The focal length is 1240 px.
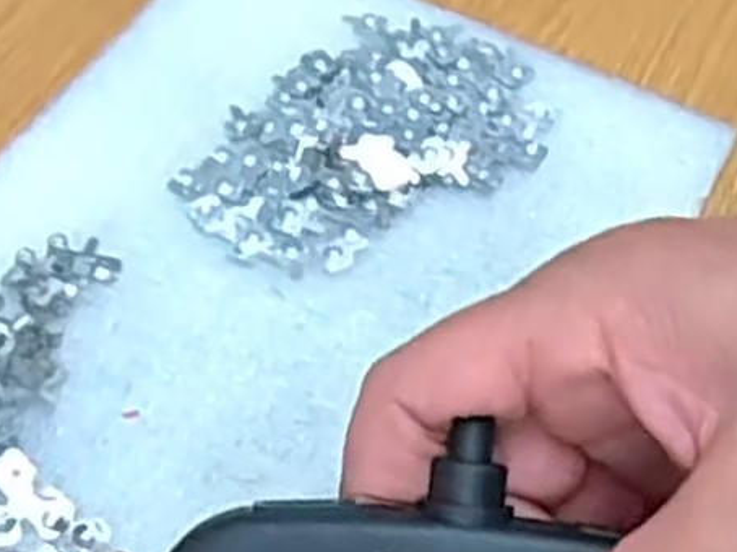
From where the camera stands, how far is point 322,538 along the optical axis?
22.2 cm

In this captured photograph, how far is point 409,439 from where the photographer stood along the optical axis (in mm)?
227

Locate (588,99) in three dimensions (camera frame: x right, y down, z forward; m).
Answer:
(0.068, -0.054, 0.380)

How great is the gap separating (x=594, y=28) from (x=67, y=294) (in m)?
0.20

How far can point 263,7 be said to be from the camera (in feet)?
1.34

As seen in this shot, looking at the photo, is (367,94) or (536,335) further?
(367,94)

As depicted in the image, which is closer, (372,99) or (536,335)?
(536,335)

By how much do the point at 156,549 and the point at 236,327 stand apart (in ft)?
0.22

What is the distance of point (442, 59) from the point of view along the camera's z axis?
38.9cm

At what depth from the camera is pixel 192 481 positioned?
0.31m

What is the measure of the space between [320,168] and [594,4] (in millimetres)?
124

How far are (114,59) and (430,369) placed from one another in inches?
8.48

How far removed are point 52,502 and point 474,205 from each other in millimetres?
142

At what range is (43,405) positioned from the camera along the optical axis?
0.32m

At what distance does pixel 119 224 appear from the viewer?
1.166ft

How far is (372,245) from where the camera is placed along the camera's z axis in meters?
0.35

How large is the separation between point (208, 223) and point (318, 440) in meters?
0.08

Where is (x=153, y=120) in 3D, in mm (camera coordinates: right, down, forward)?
(-66, -47, 379)

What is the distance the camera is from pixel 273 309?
33.8 centimetres

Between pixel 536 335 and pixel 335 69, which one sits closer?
pixel 536 335

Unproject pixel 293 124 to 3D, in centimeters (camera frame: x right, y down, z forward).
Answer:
(-2.3, -4.6, 37.3)
